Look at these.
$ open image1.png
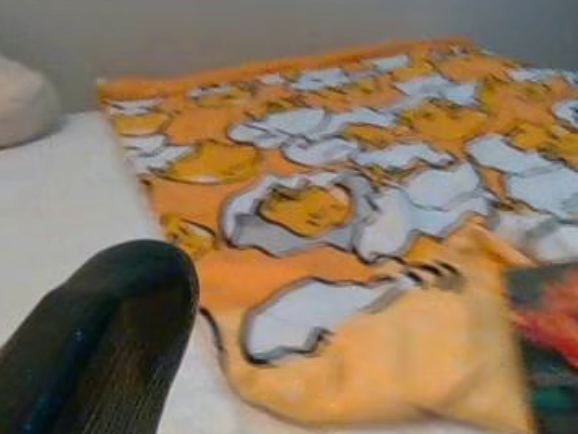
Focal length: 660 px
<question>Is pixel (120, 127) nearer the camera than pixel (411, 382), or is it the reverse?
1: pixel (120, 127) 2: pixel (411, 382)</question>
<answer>2</answer>
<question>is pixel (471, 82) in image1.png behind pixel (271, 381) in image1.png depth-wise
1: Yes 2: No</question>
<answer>1</answer>
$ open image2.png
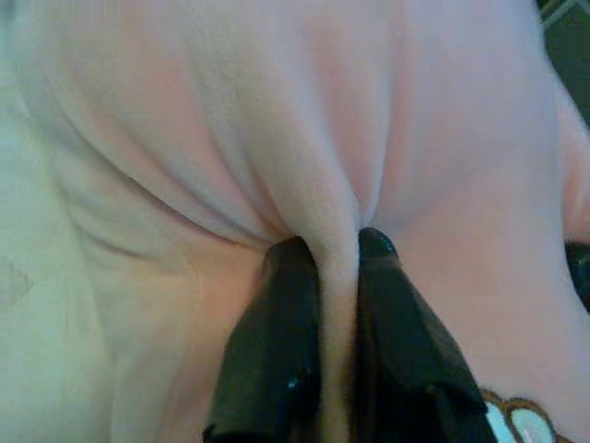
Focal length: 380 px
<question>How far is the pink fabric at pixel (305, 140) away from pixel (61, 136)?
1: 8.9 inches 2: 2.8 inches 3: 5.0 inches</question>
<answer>2</answer>
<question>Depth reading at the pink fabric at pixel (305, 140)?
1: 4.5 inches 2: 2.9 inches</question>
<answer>2</answer>
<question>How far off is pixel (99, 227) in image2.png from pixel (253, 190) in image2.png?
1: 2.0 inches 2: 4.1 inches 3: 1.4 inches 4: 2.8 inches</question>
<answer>1</answer>
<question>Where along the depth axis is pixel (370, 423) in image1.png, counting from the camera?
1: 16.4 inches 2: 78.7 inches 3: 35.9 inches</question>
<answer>1</answer>
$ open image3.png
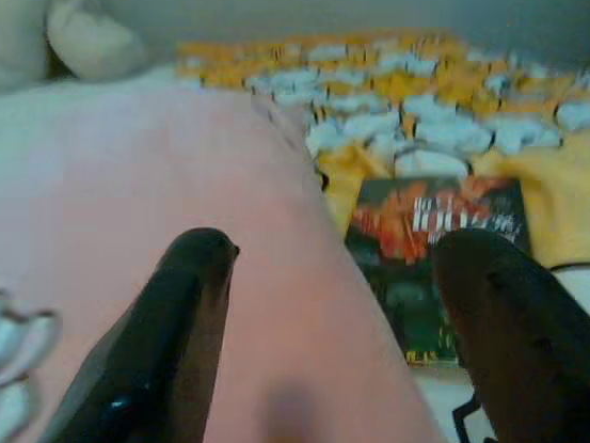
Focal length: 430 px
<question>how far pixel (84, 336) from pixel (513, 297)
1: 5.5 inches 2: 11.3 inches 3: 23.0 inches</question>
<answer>1</answer>
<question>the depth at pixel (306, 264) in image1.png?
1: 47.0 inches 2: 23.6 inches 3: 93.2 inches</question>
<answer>2</answer>
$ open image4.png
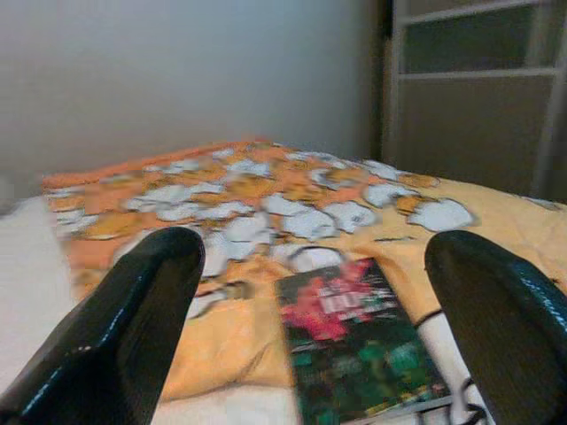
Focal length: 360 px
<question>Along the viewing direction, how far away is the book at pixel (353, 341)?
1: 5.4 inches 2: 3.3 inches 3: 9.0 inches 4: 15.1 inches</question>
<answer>4</answer>
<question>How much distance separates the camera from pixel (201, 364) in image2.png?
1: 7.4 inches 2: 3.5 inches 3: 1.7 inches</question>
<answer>2</answer>
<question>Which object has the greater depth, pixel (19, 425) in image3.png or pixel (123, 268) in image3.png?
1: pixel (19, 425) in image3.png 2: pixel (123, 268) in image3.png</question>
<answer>2</answer>
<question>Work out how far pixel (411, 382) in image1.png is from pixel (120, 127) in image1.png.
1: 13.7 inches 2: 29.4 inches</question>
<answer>2</answer>
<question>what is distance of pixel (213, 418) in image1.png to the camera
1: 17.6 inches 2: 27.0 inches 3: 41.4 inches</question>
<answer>1</answer>
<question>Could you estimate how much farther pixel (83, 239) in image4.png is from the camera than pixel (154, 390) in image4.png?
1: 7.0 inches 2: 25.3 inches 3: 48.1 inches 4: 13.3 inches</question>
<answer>2</answer>
